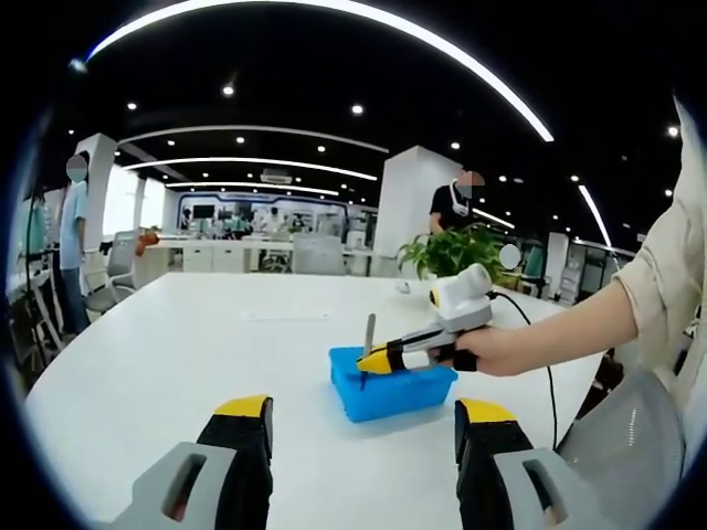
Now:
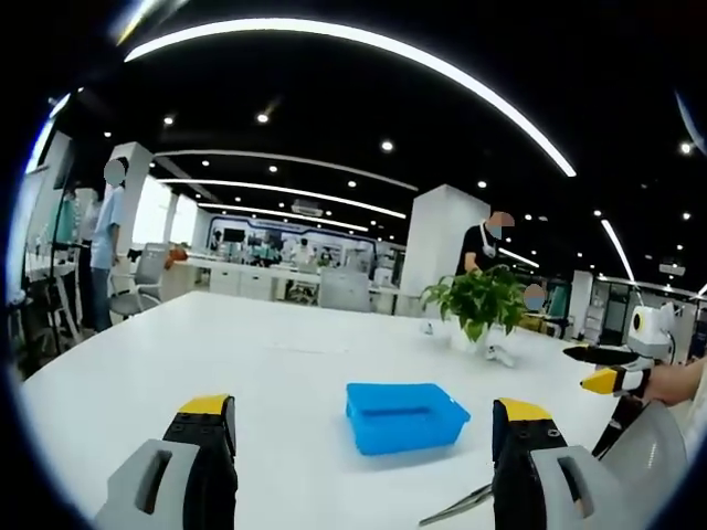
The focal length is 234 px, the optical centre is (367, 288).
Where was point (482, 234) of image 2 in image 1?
[451, 193]
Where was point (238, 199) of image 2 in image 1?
[205, 174]
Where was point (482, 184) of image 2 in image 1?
[455, 146]
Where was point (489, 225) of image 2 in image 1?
[459, 185]
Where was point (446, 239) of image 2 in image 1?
[418, 199]
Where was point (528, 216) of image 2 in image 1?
[503, 178]
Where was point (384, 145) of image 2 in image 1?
[355, 108]
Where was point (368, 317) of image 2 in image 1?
[344, 280]
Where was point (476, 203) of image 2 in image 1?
[448, 164]
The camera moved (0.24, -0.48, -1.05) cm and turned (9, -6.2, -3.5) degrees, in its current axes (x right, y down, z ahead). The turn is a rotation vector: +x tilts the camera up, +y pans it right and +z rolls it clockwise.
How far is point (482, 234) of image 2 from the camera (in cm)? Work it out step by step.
Same point in image 1: (451, 193)
Lens distortion: too large to triangulate
Depth ≈ 158.8 cm
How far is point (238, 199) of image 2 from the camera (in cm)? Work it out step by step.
Same point in image 1: (205, 174)
Lens distortion: too large to triangulate
Depth ≈ 490.4 cm
